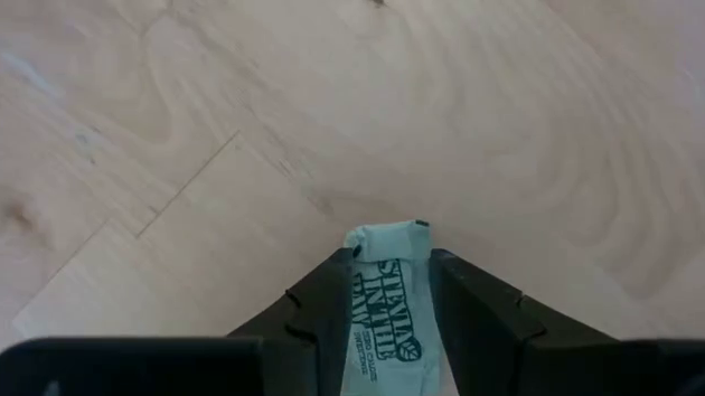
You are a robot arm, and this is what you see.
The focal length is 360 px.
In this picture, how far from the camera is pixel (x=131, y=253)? The range from the camera to pixel (x=131, y=253) is 9.9 cm.
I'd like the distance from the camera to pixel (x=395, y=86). From where the picture was taken, pixel (x=395, y=86) is about 9.9 cm away.
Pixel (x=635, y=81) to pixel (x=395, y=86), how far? Between pixel (x=635, y=81) and pixel (x=395, y=86), the distance is 6.7 cm.
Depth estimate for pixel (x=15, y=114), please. Seen from the camera, pixel (x=15, y=114) lies at a depth of 9.9 cm.
